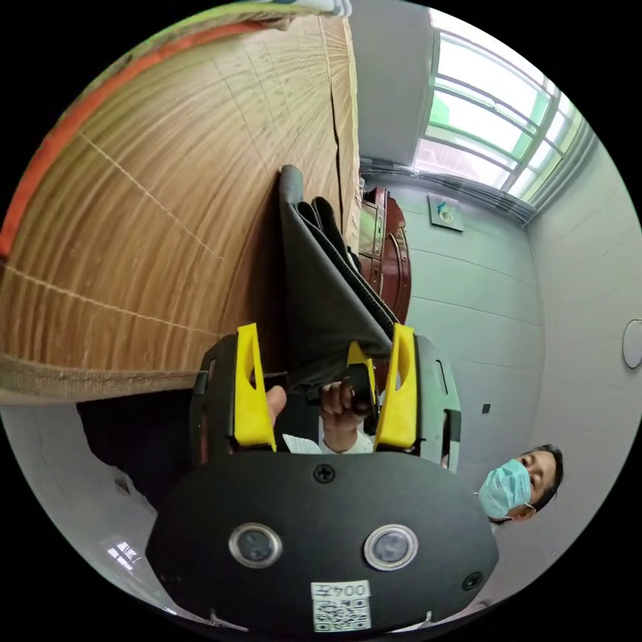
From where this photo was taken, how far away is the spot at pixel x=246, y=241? Looks like 0.214 m.
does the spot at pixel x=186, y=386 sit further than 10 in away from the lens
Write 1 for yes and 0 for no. 0
